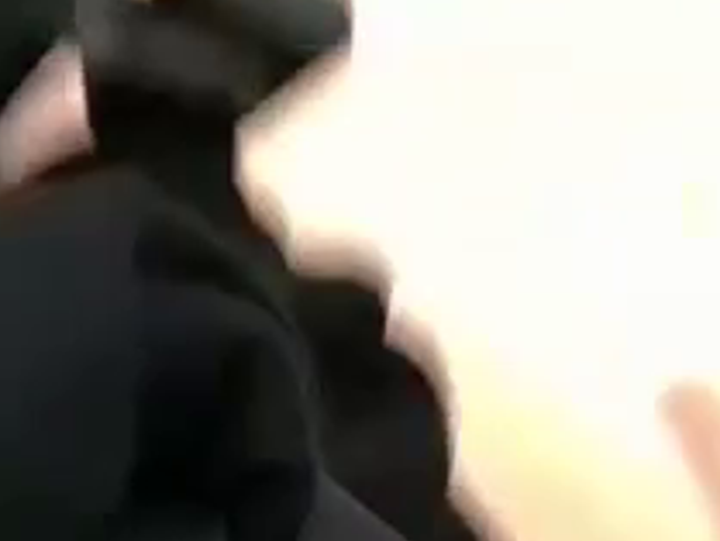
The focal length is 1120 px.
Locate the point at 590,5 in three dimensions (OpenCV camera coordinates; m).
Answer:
(0.076, -0.091, 0.413)

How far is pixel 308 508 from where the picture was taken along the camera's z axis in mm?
92

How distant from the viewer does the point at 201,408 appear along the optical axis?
9.4 cm

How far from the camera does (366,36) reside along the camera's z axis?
0.398 metres

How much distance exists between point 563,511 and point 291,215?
0.117 m

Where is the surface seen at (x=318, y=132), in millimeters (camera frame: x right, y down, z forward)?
(-15, -43, 359)

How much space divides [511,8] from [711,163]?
0.315 ft

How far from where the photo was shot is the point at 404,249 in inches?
12.70

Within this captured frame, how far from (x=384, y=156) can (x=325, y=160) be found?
1.8 cm

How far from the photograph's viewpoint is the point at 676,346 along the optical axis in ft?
0.990

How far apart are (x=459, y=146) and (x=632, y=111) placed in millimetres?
56

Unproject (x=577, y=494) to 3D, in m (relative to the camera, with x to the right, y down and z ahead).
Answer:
(0.048, 0.051, 0.268)

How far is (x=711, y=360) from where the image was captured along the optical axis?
0.980 feet

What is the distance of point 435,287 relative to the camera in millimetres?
312

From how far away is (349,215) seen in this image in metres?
0.331

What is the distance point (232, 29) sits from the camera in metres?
0.205

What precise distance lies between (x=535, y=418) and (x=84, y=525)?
8.17 inches
